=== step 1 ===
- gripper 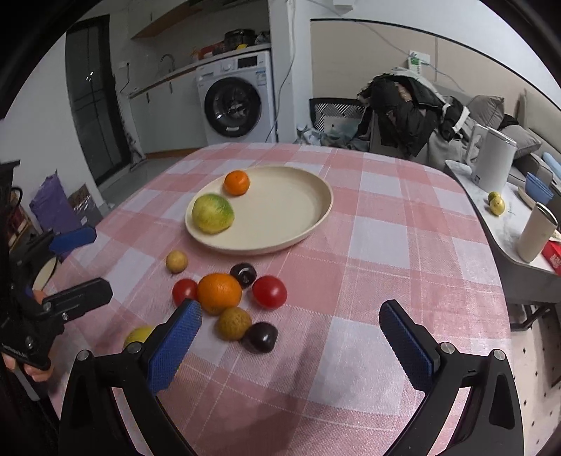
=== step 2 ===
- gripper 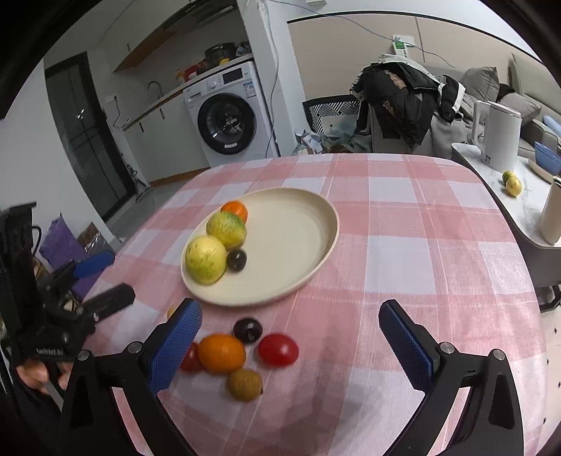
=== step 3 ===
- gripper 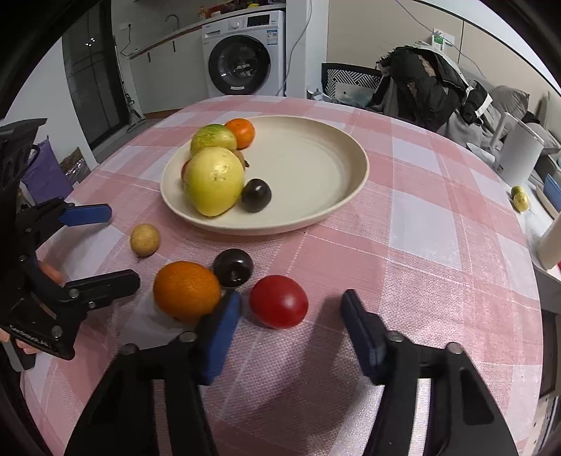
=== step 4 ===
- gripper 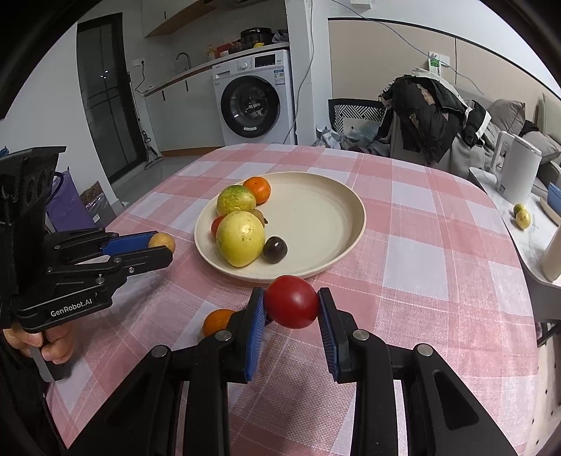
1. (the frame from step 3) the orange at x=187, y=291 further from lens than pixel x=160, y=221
No
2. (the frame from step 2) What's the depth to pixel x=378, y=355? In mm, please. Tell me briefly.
Roughly 145 mm from the viewpoint.
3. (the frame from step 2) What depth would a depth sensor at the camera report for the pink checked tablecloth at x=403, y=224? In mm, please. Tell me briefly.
Roughly 246 mm.
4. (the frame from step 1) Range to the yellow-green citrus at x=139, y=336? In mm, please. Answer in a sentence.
Its depth is about 122 mm.
